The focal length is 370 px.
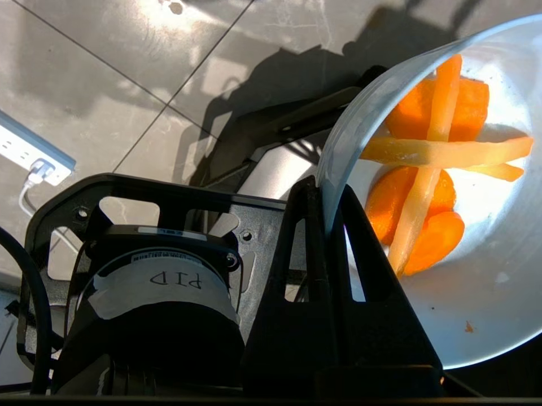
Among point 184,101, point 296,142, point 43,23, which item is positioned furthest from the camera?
point 184,101

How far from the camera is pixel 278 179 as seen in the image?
508mm

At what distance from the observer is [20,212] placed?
0.79 meters

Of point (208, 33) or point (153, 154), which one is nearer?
point (208, 33)

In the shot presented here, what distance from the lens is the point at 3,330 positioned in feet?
2.84

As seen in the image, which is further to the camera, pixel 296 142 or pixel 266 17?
pixel 266 17

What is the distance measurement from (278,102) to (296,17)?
0.15 m

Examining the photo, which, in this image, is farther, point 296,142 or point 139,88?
point 139,88

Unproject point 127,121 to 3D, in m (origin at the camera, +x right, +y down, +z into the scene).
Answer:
(-0.257, -0.147, 0.676)

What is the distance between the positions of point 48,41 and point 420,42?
0.62 m

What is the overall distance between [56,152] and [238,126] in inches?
13.70

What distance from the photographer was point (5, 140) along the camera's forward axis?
0.64 meters

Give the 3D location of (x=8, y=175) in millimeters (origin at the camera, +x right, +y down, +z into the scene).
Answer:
(-503, -53, 726)

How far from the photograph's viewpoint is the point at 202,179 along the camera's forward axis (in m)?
0.75

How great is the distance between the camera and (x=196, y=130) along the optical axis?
70.6 cm

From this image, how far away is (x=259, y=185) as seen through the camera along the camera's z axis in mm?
512

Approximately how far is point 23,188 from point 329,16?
61.9 cm

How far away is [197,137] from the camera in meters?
0.71

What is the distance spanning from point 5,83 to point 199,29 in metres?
0.33

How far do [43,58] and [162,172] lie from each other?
273mm

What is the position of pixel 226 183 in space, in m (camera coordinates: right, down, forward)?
(-0.064, -0.028, 0.543)

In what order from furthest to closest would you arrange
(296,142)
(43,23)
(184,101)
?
(184,101) → (43,23) → (296,142)

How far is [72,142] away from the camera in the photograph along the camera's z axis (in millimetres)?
689
